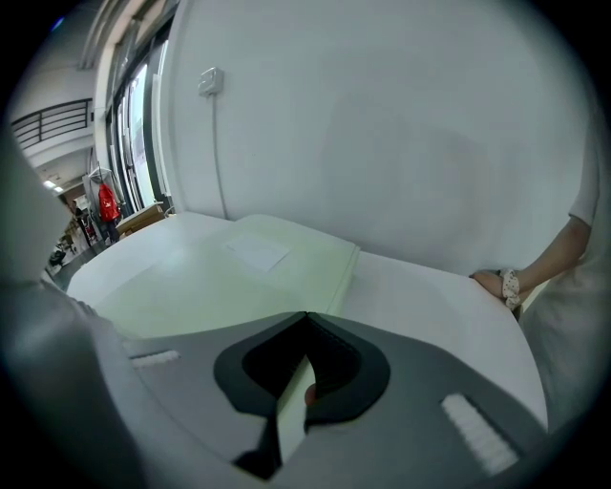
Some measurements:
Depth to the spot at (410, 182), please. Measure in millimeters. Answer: 310 mm.
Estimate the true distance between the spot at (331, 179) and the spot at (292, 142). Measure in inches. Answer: 5.8 in.
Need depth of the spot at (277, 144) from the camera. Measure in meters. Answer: 0.360 m.
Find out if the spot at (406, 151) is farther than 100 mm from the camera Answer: Yes.
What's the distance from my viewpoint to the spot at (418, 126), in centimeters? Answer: 24.0 cm.
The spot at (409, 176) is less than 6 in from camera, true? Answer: No.
